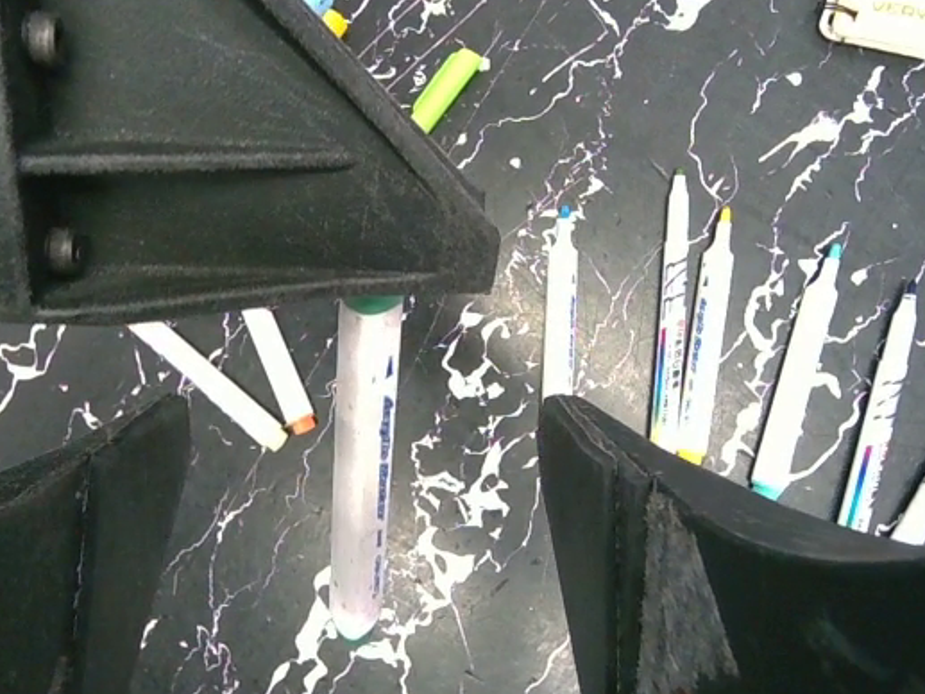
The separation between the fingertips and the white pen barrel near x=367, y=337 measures 19 mm.
